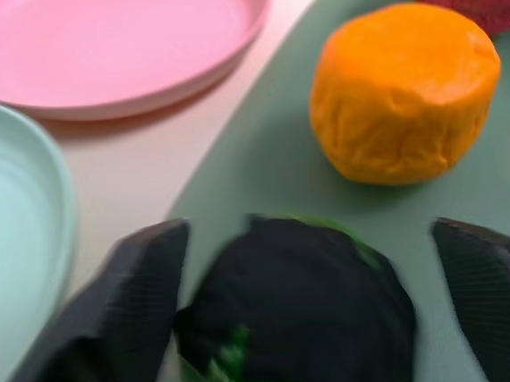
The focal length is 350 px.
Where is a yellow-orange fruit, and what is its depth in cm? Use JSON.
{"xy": [408, 73], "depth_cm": 11.5}
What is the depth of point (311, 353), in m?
0.074
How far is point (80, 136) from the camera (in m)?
0.185
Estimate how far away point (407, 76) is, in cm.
11.5
